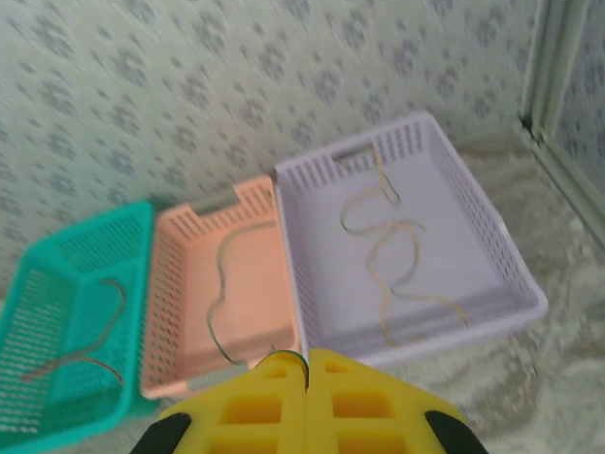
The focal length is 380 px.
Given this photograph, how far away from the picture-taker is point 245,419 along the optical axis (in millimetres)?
73

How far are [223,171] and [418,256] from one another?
0.349 m

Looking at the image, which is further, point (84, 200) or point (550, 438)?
point (84, 200)

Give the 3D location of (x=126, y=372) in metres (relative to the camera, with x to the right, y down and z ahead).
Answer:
(-0.210, 0.175, 0.450)

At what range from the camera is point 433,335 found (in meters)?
0.460

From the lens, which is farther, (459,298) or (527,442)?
(459,298)

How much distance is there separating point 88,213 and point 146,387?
1.237 ft

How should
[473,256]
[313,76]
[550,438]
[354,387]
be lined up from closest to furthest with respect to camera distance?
[354,387] < [550,438] < [473,256] < [313,76]

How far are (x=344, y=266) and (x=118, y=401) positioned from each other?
0.383m

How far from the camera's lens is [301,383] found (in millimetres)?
74

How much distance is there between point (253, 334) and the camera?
542 mm

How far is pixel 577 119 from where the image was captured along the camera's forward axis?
0.547 metres

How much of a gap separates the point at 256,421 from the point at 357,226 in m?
0.522

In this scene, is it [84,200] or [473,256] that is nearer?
[473,256]

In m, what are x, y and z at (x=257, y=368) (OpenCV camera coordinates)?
(-0.010, 0.031, 0.082)

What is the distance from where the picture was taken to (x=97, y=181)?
63.6cm

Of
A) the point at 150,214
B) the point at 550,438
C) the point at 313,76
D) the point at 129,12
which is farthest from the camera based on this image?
the point at 150,214

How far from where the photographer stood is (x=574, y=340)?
1.356 ft

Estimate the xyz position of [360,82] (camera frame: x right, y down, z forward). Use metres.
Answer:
(0.085, -0.210, 0.551)

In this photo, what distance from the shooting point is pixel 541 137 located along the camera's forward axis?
61.4cm

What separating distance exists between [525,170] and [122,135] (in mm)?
608

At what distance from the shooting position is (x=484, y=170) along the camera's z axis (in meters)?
0.584

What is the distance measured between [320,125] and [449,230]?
0.253 m
